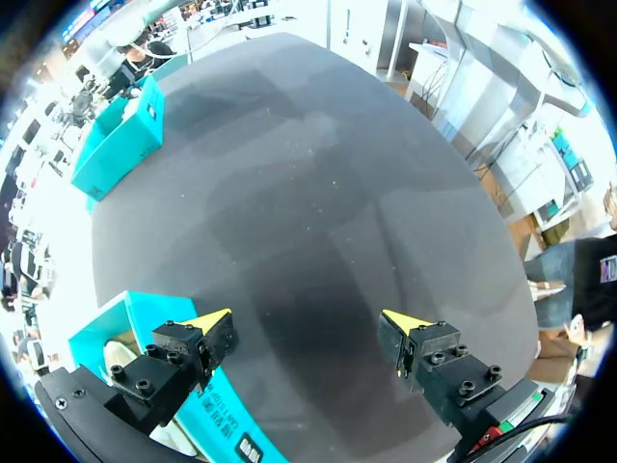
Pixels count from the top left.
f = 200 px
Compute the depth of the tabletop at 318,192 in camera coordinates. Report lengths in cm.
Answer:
33.7 centimeters.
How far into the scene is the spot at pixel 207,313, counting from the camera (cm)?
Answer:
28.1 centimeters.
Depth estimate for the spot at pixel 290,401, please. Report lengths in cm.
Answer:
23.6 centimeters.
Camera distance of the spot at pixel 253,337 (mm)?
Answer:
270 millimeters.
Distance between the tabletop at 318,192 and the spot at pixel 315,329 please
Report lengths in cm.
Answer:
21.7 centimeters.
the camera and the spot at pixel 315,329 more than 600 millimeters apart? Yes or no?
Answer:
No.
